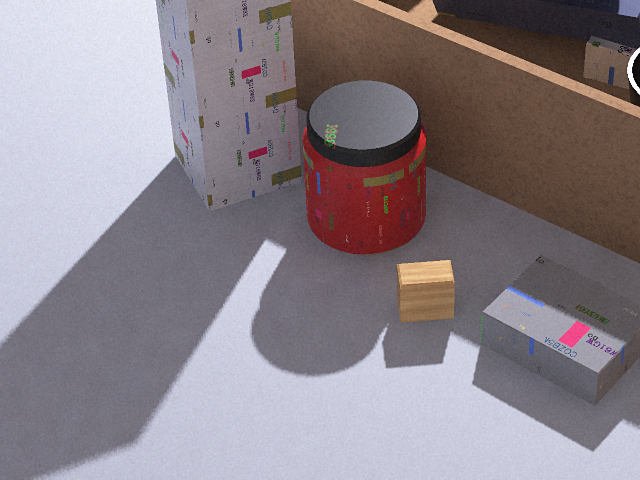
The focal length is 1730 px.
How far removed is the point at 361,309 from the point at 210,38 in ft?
0.664

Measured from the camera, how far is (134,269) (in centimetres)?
117.7

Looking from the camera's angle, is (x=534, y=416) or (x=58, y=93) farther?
(x=58, y=93)

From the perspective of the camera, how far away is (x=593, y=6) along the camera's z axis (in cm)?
126.6

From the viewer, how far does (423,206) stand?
117.8 cm

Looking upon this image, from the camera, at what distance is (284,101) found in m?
1.180

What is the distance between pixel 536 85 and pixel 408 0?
284 mm

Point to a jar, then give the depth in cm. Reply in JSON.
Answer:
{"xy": [365, 167], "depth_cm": 112.3}

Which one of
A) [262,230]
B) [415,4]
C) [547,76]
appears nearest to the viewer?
[547,76]

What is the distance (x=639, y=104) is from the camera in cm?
116.4

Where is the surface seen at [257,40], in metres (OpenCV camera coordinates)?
(-0.041, -0.131, 1.137)

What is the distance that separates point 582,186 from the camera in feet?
3.785

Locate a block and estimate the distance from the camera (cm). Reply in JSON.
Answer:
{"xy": [425, 291], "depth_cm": 111.1}

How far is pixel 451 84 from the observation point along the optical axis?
3.859 feet

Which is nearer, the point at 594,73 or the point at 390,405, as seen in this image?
the point at 390,405

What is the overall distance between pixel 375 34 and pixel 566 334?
0.260 meters

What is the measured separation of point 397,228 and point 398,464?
185mm

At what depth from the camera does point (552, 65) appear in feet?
4.323

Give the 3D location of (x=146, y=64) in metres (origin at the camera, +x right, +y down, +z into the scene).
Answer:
(-0.134, -0.136, 1.343)
